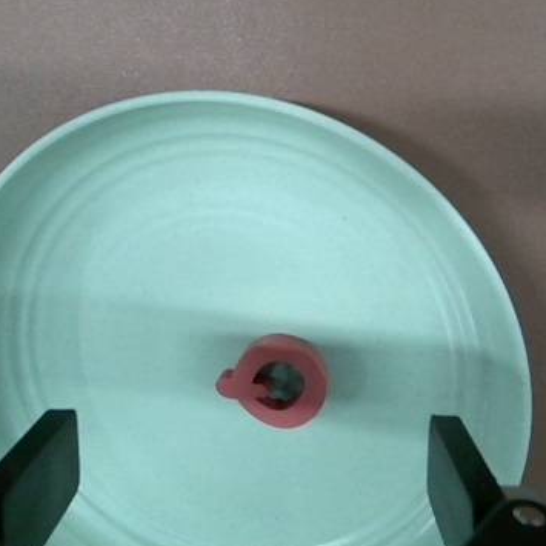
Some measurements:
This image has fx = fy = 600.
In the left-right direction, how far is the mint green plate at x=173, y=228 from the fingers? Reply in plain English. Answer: Probably 3.2 cm left.
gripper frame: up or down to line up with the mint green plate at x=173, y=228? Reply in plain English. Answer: It's up.
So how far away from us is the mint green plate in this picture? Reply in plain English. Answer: Roughly 20.9 cm from the viewpoint.
